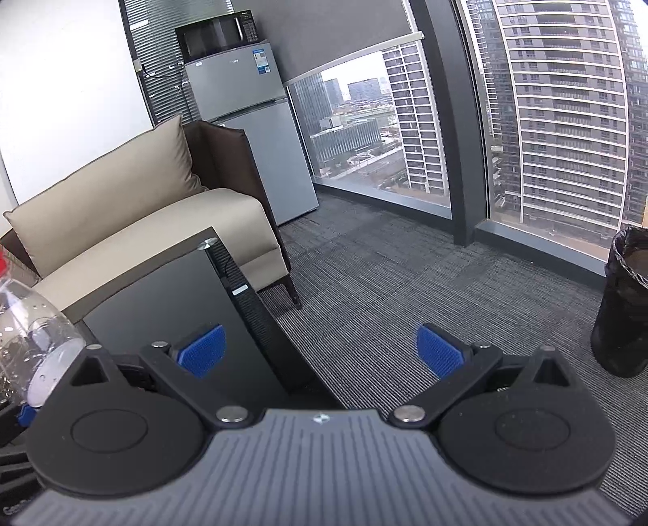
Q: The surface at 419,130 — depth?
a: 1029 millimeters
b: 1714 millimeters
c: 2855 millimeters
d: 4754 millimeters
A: a
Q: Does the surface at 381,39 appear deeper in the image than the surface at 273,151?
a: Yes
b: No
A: b
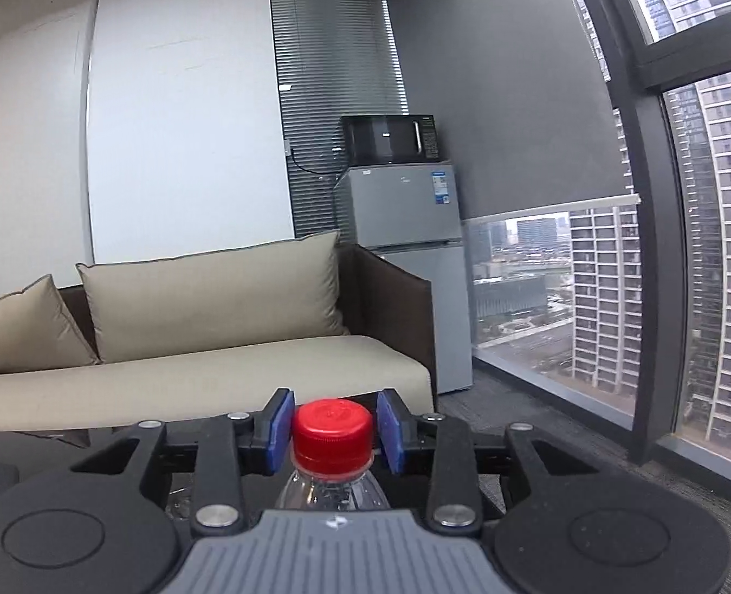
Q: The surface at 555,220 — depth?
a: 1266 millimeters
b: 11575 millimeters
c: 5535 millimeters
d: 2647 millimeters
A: a
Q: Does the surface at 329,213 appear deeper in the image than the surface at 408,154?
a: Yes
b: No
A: a
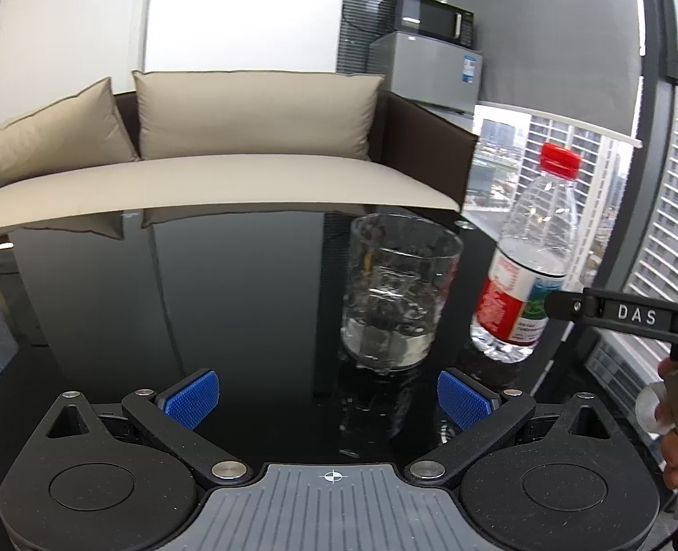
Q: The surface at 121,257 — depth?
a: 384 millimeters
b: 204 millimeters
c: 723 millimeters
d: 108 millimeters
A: a
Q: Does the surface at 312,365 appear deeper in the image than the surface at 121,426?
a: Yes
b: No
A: a
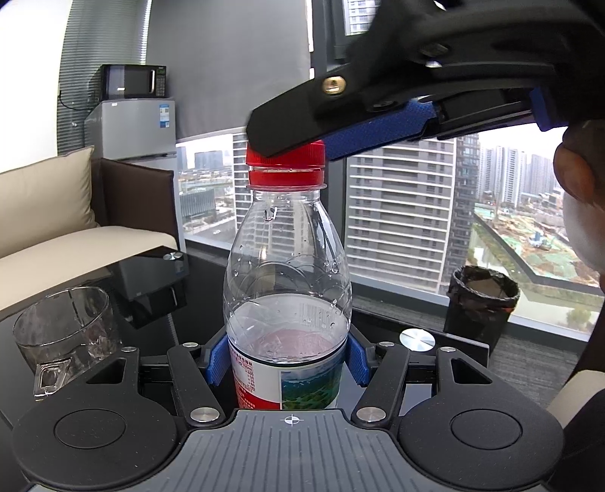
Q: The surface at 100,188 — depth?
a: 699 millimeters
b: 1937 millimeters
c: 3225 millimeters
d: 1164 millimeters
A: d
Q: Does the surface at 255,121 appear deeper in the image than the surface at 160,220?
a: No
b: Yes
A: a
